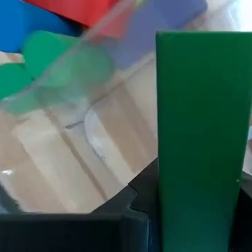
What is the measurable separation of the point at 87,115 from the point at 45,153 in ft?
0.212

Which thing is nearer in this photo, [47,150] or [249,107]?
[249,107]

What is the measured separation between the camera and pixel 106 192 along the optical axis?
0.223 m

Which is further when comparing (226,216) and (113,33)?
(113,33)

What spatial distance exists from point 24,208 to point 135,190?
24.1cm

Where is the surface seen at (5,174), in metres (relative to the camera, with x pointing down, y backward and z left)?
(0.051, -0.266, 0.125)

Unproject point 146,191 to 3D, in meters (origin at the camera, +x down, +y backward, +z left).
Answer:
(0.020, -0.070, -0.007)

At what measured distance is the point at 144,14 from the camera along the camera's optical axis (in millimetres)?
153

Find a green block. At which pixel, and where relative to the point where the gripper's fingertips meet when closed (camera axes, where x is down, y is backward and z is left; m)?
(207, 120), offset (-0.021, 0.046, 0.009)

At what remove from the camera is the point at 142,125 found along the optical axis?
0.619 feet

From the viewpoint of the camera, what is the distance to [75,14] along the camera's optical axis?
6.21 inches

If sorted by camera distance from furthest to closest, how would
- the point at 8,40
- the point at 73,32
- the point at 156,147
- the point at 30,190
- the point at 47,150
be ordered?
1. the point at 30,190
2. the point at 47,150
3. the point at 156,147
4. the point at 73,32
5. the point at 8,40

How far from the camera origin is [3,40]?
5.61 inches

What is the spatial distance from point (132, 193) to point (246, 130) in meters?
0.038

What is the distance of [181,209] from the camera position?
7.0 cm

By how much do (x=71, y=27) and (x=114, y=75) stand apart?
0.145 feet

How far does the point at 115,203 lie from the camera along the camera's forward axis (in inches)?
2.53

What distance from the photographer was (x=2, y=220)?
1.50 inches
